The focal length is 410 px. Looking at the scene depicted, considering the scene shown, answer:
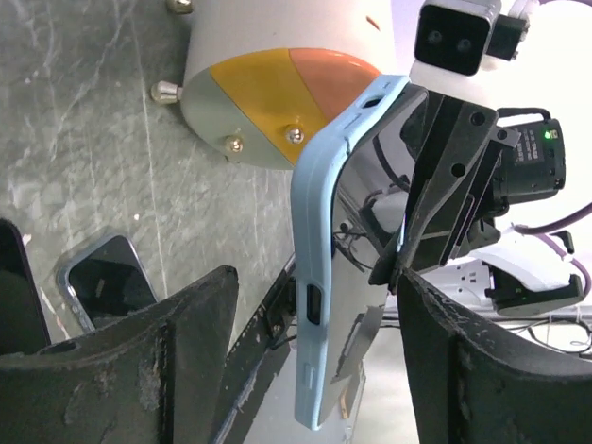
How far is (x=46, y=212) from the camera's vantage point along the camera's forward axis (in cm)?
33.5

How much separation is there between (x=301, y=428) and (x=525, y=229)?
542 millimetres

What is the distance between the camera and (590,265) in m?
0.88

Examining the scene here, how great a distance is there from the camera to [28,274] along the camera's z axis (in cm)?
30.7

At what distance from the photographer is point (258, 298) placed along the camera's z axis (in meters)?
0.64

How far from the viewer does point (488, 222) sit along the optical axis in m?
0.38

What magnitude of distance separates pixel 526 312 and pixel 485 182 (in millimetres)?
364

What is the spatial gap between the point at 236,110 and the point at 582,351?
872mm

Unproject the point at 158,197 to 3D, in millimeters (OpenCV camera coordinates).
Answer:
(-147, -26, 454)

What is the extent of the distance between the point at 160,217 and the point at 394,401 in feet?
3.66

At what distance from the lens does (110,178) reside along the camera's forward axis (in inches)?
15.65

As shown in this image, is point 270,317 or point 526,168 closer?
point 526,168

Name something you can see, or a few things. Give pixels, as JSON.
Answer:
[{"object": "case", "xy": [322, 280]}]

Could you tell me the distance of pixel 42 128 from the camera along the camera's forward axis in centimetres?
34.0

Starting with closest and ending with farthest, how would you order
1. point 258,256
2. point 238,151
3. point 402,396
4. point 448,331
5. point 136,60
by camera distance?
point 448,331, point 136,60, point 238,151, point 258,256, point 402,396

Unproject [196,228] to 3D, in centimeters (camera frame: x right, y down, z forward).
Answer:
(-12.0, 0.8, 51.2)

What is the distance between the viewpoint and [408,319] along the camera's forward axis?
4.86 inches
